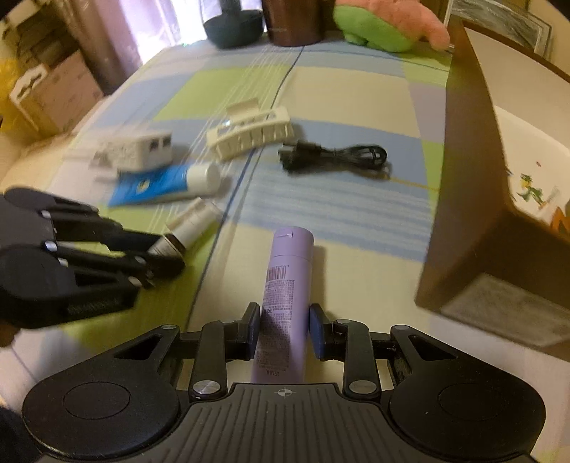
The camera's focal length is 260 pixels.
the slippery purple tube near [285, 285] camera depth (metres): 0.137
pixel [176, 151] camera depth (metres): 0.278
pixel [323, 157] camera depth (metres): 0.219
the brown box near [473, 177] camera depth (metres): 0.107
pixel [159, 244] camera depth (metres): 0.189
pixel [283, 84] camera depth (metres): 0.317
